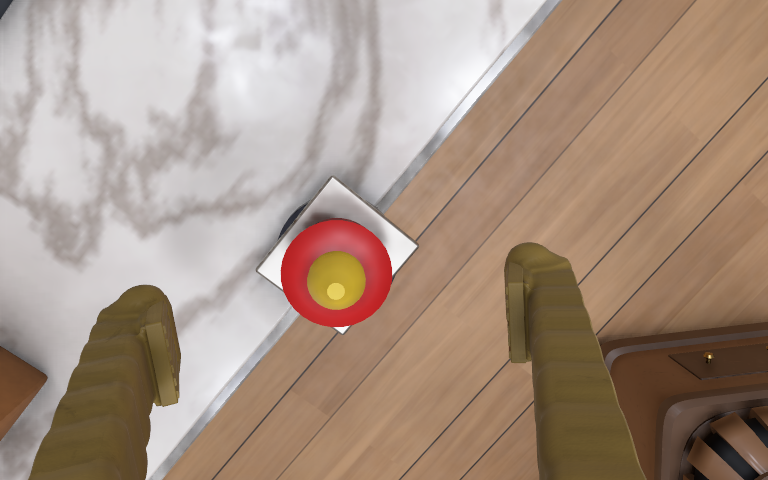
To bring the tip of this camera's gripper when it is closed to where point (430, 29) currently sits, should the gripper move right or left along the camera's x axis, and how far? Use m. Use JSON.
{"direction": "right", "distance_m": 0.043}

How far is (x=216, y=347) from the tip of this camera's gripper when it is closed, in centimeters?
12.3

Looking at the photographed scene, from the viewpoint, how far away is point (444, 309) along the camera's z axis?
4.244 feet

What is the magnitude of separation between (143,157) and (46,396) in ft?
0.519

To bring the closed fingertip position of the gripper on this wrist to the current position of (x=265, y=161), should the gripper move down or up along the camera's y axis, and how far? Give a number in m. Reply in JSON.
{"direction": "up", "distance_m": 0.073}

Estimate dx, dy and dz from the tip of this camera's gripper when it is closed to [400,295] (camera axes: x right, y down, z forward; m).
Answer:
(0.058, 0.106, 1.046)

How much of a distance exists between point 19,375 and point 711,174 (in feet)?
4.626

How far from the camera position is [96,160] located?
0.940 ft

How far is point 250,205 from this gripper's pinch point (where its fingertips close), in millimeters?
101

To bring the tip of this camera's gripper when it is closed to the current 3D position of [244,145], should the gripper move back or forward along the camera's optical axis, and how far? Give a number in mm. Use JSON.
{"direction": "forward", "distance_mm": 59}

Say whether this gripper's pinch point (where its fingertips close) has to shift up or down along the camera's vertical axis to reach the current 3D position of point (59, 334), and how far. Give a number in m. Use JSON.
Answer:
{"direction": "down", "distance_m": 0.026}

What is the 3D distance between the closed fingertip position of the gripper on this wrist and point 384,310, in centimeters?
106.2

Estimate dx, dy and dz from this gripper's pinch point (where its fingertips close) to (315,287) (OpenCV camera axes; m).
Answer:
(-0.014, -0.007, 0.014)

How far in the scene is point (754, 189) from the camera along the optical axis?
1.282 m

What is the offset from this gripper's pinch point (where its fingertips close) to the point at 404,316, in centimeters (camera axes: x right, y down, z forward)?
(6.8, 15.9, 105.9)

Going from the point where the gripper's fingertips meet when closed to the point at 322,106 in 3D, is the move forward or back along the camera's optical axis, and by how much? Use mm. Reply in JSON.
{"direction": "forward", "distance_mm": 58}

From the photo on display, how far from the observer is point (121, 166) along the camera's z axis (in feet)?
0.946

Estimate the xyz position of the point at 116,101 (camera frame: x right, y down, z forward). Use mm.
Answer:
(-143, -74, 281)

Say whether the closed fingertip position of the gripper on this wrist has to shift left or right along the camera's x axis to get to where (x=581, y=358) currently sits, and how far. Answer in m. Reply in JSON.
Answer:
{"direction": "right", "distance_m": 0.069}

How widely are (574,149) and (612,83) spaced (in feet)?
0.550
